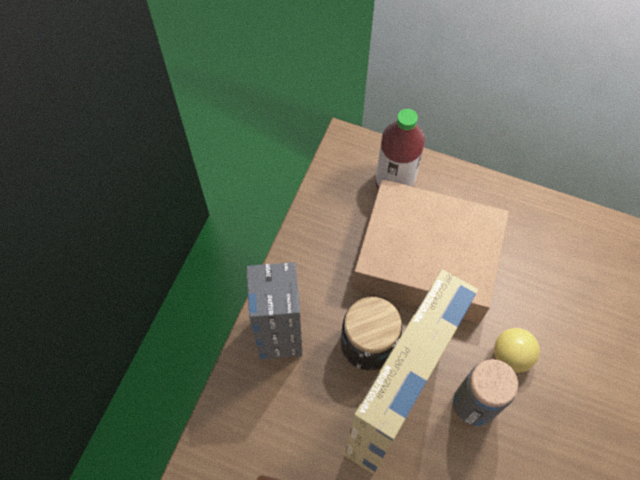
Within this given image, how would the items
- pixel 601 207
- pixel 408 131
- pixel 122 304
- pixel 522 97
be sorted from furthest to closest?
pixel 122 304 > pixel 522 97 > pixel 601 207 > pixel 408 131

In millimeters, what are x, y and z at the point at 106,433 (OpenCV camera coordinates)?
(-516, 468, 1660)

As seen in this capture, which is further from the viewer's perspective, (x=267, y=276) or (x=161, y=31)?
(x=161, y=31)

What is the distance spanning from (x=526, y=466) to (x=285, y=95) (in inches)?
55.51

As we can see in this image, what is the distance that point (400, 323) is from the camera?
998mm

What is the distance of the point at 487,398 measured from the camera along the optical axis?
0.92m

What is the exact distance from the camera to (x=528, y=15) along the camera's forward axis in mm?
1225

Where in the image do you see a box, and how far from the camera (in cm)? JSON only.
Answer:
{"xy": [275, 310], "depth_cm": 90.0}

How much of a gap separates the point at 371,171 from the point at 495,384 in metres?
0.46

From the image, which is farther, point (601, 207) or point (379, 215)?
point (601, 207)

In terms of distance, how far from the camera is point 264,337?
0.98 m

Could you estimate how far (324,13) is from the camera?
88.88 inches

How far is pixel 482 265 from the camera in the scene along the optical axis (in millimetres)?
1067

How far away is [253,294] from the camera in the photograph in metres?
0.91

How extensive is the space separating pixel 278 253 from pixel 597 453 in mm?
579

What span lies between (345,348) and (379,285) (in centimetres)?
11.8

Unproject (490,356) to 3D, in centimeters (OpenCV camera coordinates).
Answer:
(26.8, 18.3, 107.8)

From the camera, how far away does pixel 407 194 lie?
112.2 centimetres
